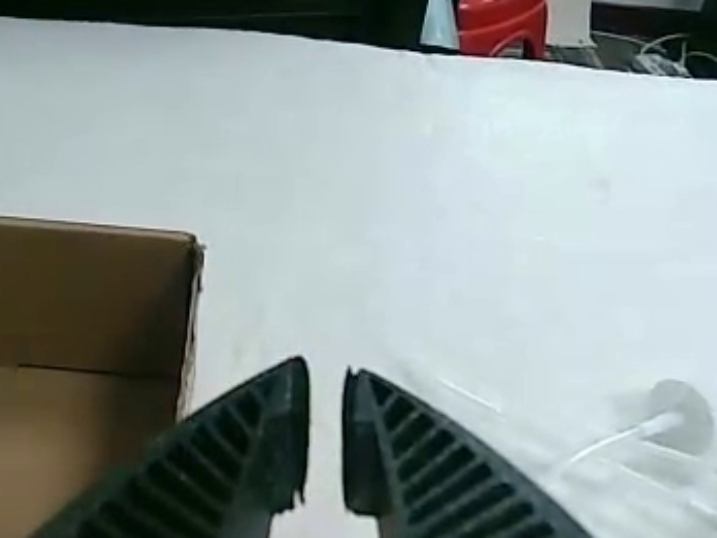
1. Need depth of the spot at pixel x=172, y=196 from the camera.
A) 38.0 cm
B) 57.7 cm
A
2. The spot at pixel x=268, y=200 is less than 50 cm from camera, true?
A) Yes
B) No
A
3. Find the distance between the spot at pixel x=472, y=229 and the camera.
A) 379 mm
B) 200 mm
A
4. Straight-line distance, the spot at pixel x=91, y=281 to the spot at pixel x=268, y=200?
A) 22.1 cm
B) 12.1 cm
B
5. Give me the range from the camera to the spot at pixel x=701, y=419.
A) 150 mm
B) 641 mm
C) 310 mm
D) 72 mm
C
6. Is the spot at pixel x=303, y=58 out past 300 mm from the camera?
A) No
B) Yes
B
